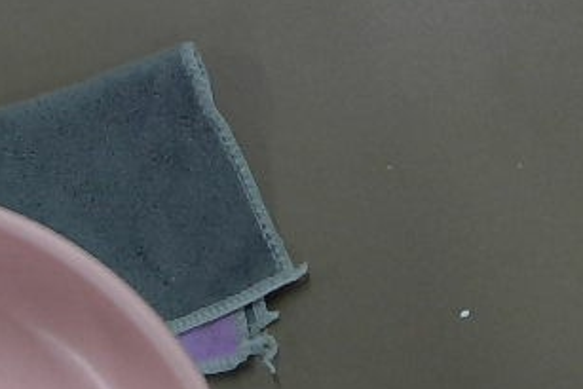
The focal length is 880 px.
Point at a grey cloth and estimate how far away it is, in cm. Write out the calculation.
Location: (126, 160)
Opposite edges: (65, 89), (184, 329)
Span in pixels = sqrt((184 - 65)^2 + (329 - 89)^2) = 268 px
Real span: about 11.1 cm
Depth = focal length * real span / span in pixels = 880 * 11.1 / 268 = 36.4 cm
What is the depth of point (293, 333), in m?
0.34
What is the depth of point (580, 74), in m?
0.33
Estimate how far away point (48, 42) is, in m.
0.39
